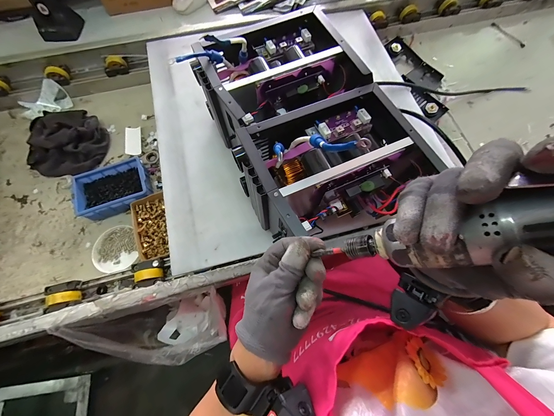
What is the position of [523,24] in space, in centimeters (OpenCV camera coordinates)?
(76.2, -56.6, 73.4)

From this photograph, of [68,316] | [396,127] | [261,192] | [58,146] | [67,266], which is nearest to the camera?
[261,192]

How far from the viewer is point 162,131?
20.15 inches

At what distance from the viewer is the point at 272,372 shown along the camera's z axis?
22.9 centimetres

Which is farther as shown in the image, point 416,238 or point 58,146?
point 58,146

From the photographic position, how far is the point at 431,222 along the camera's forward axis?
137 millimetres

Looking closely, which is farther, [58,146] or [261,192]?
[58,146]

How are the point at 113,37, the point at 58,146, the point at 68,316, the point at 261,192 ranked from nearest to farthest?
the point at 261,192, the point at 68,316, the point at 58,146, the point at 113,37

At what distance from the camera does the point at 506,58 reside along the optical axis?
2.509 feet

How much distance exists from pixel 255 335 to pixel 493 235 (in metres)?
0.192

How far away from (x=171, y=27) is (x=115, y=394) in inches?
52.55

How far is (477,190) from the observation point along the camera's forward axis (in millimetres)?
115

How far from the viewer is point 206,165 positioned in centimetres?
47.6

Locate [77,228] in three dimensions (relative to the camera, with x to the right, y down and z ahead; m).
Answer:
(-0.442, 0.046, 0.518)

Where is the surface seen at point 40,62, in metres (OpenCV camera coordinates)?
(-0.604, -0.370, 0.601)

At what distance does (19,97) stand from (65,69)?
137 mm

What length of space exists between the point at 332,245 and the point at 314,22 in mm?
399

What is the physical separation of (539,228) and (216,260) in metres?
0.389

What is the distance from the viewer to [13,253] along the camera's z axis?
494 millimetres

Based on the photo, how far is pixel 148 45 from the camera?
1.945ft

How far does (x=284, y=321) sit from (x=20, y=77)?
2.884ft

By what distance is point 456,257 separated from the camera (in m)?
0.145
